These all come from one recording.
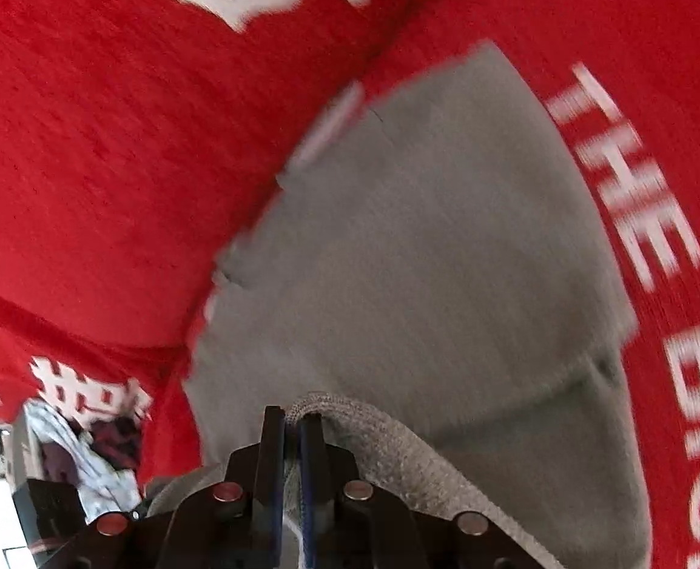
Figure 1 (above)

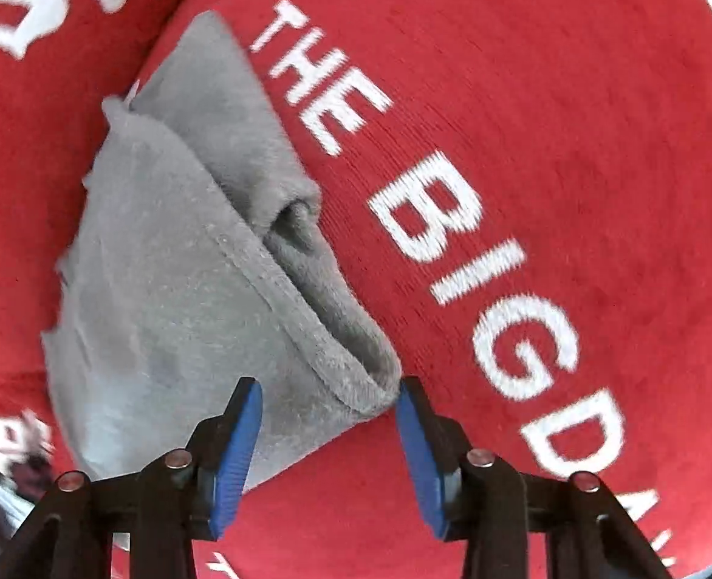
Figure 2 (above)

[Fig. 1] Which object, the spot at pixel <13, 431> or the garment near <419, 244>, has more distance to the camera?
the spot at pixel <13, 431>

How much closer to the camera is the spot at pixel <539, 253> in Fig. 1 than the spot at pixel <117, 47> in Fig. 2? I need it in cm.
7.8 centimeters

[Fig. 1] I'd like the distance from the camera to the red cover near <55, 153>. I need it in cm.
about 20.6 centimeters

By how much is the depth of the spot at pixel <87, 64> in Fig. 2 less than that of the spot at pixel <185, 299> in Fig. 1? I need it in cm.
21.2 centimeters

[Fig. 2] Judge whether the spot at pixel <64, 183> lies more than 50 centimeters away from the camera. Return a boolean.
false

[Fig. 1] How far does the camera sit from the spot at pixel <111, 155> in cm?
about 23.0 centimeters

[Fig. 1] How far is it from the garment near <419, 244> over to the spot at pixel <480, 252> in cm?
about 3.6 centimeters

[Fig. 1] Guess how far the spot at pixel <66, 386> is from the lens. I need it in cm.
about 54.1 centimeters

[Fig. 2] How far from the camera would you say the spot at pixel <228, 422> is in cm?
about 8.9 centimeters

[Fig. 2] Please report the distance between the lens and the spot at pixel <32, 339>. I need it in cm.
about 36.7 centimeters

